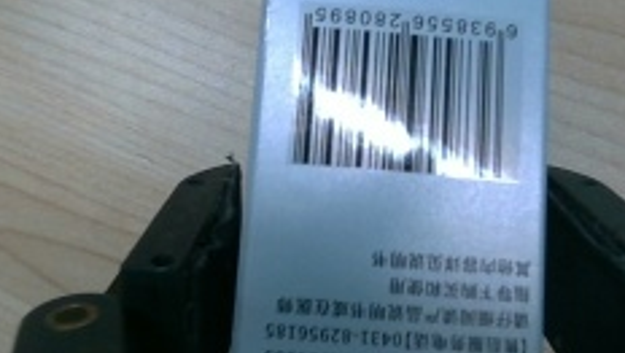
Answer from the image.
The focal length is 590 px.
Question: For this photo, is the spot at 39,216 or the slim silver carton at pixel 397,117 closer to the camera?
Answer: the slim silver carton at pixel 397,117

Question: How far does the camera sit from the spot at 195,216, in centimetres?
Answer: 8.3 centimetres

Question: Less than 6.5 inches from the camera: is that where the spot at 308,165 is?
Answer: yes

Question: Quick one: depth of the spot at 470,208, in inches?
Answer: 2.9 inches

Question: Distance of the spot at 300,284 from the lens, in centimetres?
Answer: 7.0 centimetres

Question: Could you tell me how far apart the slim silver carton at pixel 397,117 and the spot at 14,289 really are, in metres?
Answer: 0.123 metres

